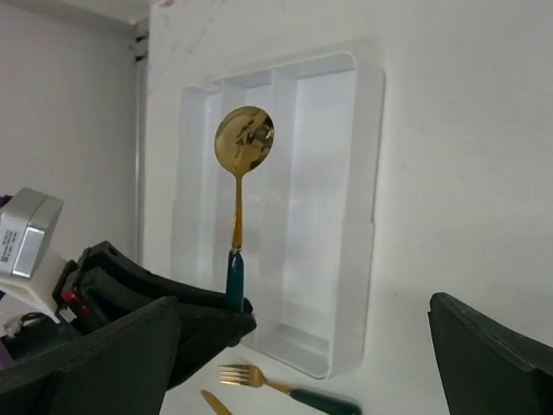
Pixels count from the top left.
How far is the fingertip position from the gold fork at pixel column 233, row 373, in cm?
Close to 38.9cm.
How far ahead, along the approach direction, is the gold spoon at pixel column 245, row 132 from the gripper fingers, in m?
I'd say 0.161m.
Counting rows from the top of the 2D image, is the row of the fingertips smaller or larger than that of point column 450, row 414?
The row number is smaller for the fingertips.
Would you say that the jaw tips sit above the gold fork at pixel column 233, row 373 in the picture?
Yes.
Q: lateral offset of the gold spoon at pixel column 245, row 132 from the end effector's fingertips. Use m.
Should be 0.043m left.
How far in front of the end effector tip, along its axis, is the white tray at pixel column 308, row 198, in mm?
About 220mm, forward only.
